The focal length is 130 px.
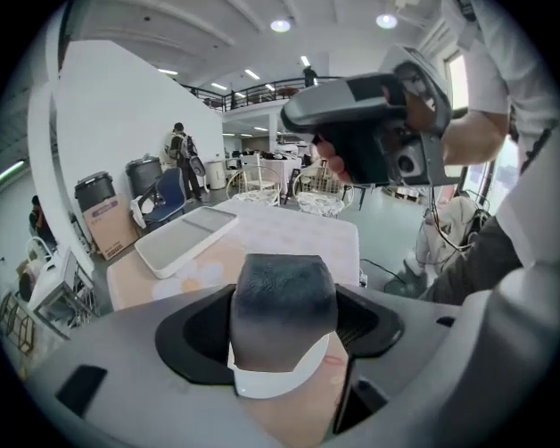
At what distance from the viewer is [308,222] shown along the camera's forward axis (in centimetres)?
46.0

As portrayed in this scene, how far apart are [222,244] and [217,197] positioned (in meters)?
2.621

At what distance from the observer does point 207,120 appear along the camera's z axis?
2.647 m

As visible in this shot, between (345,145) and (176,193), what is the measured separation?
1.602 metres

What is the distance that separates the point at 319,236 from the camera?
387 mm

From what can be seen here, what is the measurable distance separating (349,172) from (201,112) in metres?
4.023

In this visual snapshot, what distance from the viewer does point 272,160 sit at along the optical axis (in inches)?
73.04

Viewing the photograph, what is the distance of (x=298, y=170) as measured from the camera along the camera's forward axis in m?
1.861

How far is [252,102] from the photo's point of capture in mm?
4131

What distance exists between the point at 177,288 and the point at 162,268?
0.183 feet

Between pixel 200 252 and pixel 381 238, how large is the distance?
1.868m

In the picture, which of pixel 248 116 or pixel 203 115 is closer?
pixel 203 115

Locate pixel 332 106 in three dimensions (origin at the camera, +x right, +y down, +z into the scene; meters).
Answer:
(0.036, -0.081, 0.071)

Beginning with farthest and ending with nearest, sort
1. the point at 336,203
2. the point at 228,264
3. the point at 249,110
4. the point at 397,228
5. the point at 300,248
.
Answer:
the point at 249,110 → the point at 397,228 → the point at 336,203 → the point at 300,248 → the point at 228,264

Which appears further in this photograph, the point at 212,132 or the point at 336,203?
the point at 212,132

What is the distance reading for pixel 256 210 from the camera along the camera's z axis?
546mm

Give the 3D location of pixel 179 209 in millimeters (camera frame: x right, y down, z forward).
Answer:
(-1017, -146, 1182)

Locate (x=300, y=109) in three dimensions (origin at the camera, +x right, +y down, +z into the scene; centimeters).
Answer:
(1.5, -8.1, 7.7)

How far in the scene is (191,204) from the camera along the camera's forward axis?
2342 millimetres

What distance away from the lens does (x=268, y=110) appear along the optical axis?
386.7 cm

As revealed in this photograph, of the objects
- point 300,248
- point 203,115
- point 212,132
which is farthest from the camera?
point 212,132

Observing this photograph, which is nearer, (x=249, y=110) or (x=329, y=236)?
(x=329, y=236)

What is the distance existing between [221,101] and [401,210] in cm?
711.7
